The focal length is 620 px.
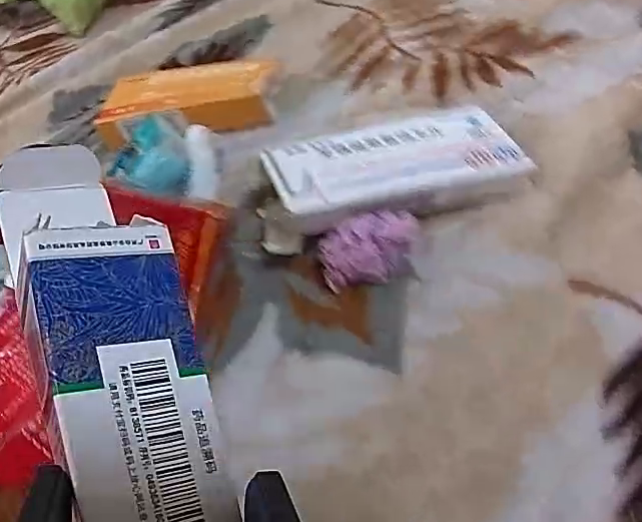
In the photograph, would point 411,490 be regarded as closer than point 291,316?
Yes

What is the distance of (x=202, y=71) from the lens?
333 mm

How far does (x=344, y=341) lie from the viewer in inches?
8.73

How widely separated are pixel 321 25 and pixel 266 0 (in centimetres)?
7.2

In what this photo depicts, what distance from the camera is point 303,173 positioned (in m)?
0.244

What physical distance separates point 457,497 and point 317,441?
0.050 m

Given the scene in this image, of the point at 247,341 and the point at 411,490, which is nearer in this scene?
the point at 411,490

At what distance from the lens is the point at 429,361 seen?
208mm

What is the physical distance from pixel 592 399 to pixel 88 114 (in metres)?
0.335

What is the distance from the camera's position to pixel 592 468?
16.7cm

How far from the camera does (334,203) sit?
0.753ft

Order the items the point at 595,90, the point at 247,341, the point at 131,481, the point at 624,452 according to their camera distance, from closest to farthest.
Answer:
the point at 131,481 → the point at 624,452 → the point at 247,341 → the point at 595,90

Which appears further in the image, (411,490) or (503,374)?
(503,374)

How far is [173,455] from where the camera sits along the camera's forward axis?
0.110 m

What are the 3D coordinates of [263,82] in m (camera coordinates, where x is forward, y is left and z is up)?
(0.311, 0.026, 0.093)

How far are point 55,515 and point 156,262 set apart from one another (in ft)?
0.191

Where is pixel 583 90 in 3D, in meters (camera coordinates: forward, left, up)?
(0.290, -0.140, 0.088)

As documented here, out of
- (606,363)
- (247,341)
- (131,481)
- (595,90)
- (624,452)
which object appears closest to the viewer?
(131,481)

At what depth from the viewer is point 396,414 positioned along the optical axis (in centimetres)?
19.6

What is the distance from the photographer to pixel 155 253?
0.425 ft

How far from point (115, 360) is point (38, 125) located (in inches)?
12.91

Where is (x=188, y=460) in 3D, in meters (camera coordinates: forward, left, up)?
(0.111, 0.024, -0.038)

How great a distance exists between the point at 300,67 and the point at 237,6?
0.402 ft
